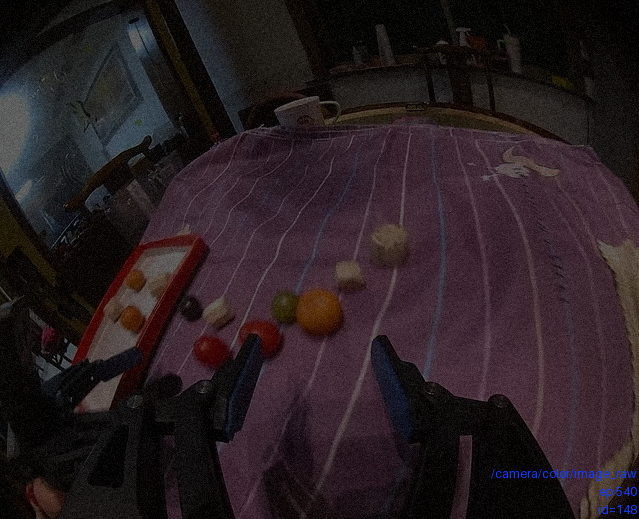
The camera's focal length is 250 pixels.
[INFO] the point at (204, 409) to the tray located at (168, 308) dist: 230mm
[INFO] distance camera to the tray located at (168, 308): 250mm
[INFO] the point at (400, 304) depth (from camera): 183mm
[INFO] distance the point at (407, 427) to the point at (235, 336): 184mm
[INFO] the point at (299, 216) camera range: 299mm
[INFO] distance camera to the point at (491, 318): 147mm
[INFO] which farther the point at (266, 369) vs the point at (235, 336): The point at (235, 336)
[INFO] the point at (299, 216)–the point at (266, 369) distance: 190mm
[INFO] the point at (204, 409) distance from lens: 65mm
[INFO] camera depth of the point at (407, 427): 64mm
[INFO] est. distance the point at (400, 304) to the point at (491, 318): 74mm
